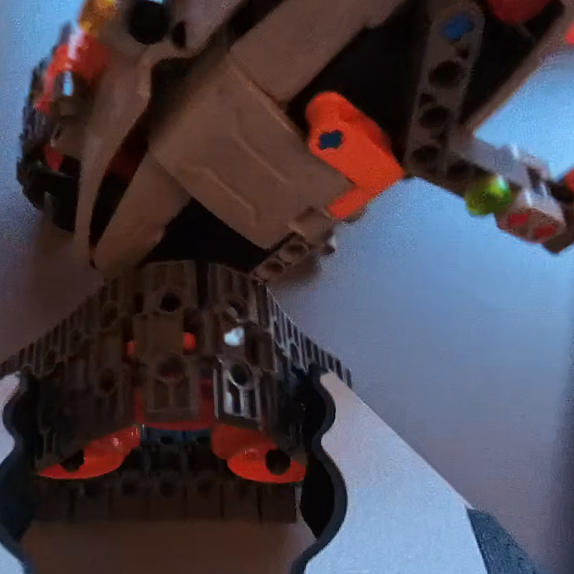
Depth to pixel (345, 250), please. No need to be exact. 10 in
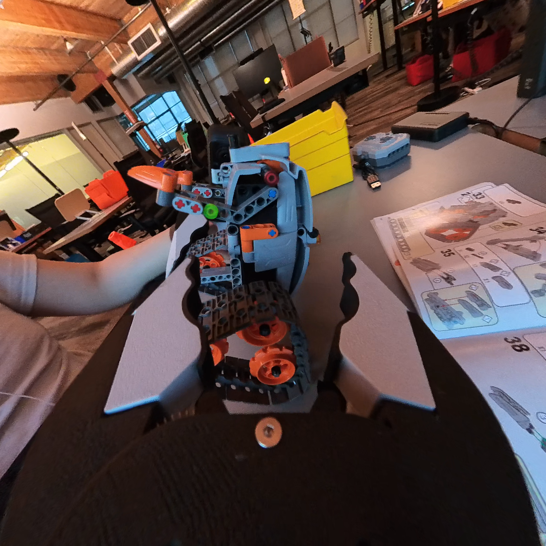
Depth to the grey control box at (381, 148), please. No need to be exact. 15 in
